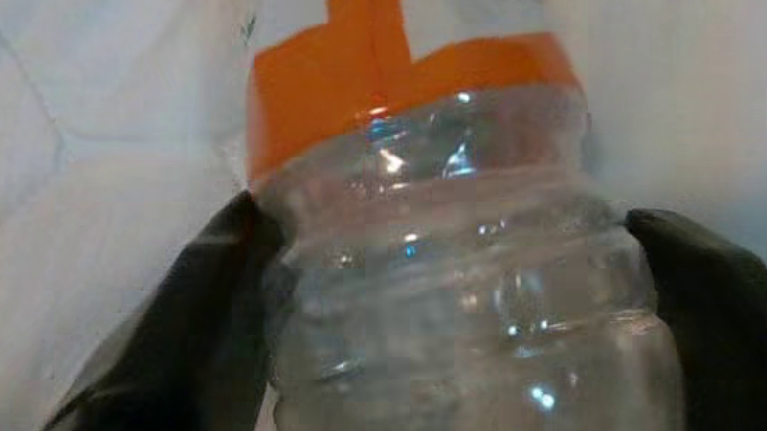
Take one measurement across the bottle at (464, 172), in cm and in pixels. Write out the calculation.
True size ≈ 5.0 cm
Endpoints: (257, 201), (580, 156)
Size in the image = √((580 - 257)² + (201 - 156)²) = 326 px
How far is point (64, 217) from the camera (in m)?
0.120
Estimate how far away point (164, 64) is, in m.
0.129
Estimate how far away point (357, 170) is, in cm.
7.7
